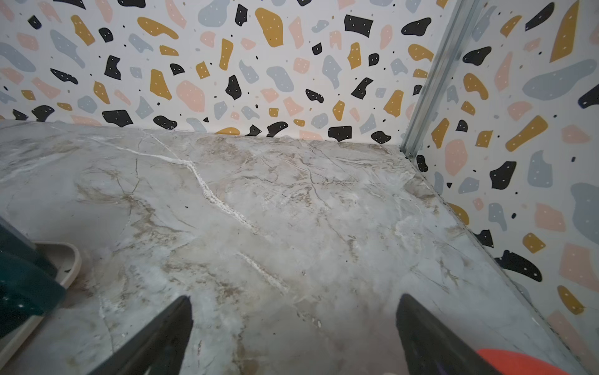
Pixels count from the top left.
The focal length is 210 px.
- Need depth of the spot at column 87, row 237 from the camera. [cm]
- 23.3 centimetres
- Which is closer to where the photo was taken from, the spot at column 220, row 343 or the spot at column 511, row 309?
- the spot at column 220, row 343
- how much deeper in the frame is the spot at column 235, row 176 than the spot at column 210, row 248
[cm]
- 10.5 centimetres
- how far away is the spot at column 213, row 187 from the camera in this shot
[cm]
- 31.4 centimetres
- What is the distance between the spot at column 503, row 341 and the spot at column 220, row 343, measured point to point, in cm?
- 24.7 centimetres
- Kindly provide the distance between the spot at column 511, row 309 and the spot at column 213, row 187. [cm]
- 37.1 centimetres
- How far off is the spot at column 503, row 341 from whoever took this picture, in cm?
- 18.7 centimetres
